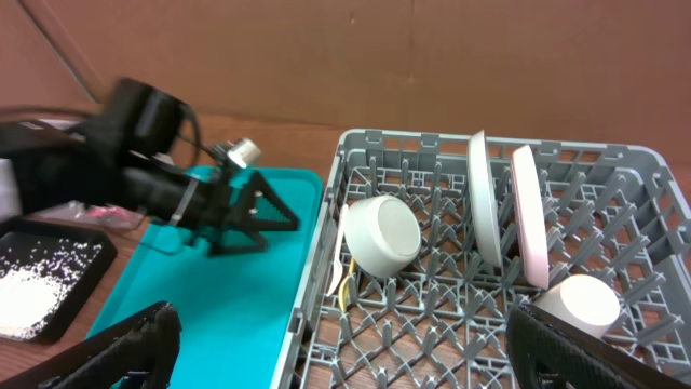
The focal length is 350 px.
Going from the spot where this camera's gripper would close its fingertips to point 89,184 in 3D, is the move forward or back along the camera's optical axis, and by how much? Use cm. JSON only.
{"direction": "forward", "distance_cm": 20.7}

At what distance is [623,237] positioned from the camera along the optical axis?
1.701 ft

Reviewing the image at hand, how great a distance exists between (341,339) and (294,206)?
253mm

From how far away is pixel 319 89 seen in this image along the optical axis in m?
0.703

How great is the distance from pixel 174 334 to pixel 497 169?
575 millimetres

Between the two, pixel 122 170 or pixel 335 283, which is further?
pixel 335 283

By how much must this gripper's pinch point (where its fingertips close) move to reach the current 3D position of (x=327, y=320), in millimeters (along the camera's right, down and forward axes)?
(-21, 147, 407)

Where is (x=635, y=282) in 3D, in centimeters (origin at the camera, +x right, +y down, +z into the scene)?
(37.7, 11.4, 44.6)

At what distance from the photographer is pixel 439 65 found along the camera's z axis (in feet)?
1.976

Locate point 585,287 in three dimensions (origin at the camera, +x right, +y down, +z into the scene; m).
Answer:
(0.269, 0.104, 0.383)

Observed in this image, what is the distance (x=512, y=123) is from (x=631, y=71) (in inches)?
7.17

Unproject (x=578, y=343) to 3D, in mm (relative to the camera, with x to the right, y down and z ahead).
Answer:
(47, 30, 69)

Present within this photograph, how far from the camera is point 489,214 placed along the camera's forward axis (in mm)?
391

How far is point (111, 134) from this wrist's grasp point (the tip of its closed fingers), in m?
0.319

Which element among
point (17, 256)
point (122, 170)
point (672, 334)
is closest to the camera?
point (122, 170)

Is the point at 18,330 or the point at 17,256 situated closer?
the point at 18,330

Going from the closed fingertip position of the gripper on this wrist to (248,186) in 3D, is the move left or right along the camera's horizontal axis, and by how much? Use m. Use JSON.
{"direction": "left", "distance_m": 0.096}

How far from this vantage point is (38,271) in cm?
59.8

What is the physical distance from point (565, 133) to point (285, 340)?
0.599 meters

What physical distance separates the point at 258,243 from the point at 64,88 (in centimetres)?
84.0

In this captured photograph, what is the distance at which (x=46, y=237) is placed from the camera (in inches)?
25.11

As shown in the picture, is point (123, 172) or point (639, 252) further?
point (639, 252)

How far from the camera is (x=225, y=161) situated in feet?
1.353

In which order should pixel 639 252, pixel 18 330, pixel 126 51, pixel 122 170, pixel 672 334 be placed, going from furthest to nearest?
pixel 126 51
pixel 18 330
pixel 639 252
pixel 672 334
pixel 122 170

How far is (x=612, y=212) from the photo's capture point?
547 mm

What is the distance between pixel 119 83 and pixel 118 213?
0.361m

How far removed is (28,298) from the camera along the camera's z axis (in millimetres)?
571
